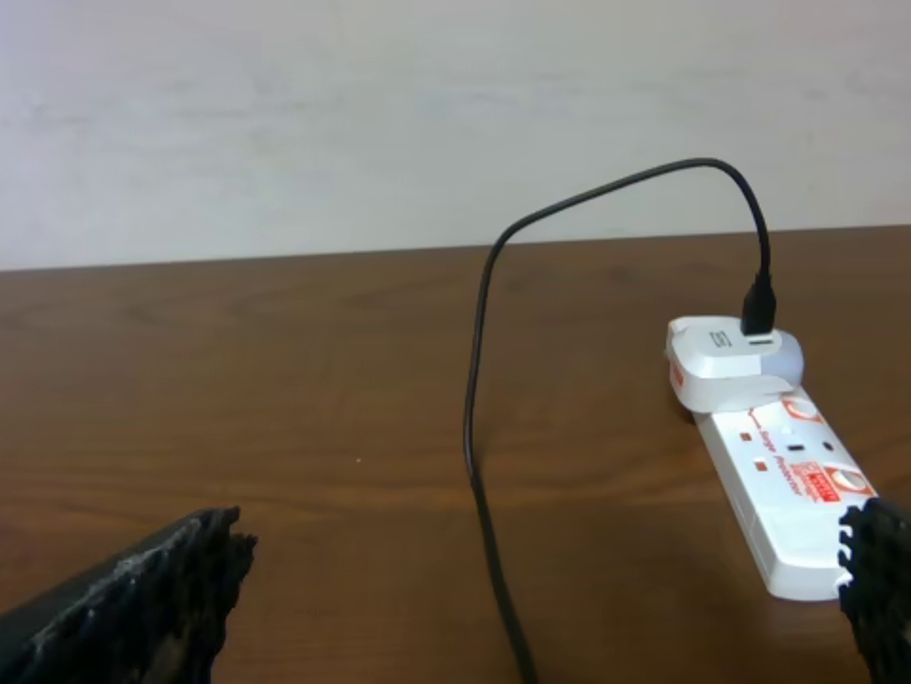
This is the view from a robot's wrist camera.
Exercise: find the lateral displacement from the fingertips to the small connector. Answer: right by 0.123 m
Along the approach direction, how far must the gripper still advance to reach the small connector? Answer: about 0.242 m
